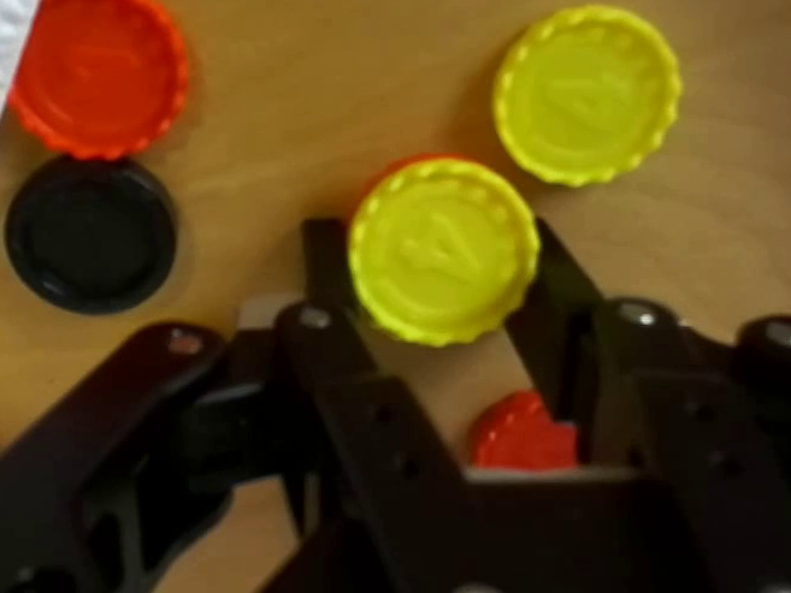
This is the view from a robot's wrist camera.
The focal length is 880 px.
### The yellow disc seen at (588, 86) is the destination. Which way should the red plastic disc seen at (101, 82) be pushed: left or right?
right

### To end up at the black disc seen at (90, 212), should the yellow disc seen at (588, 86) be nudged left or right?
left

### Assess: is the yellow disc seen at (588, 86) narrow enough for a finger spread of 50 mm? Write 1 for yes and 0 for no.
1

### From what you can see, is the black disc seen at (90, 212) too wide to fit between fingers opened to 50 mm? Write 1 for yes and 0 for no.
0

### Up or down: where is the yellow disc seen at (588, 86) in the image relative to the black disc seen at (90, 212)?
up

### Which direction in the image, down or up, should the black disc seen at (90, 212) be moved toward the red plastic disc seen at (101, 82)?
up

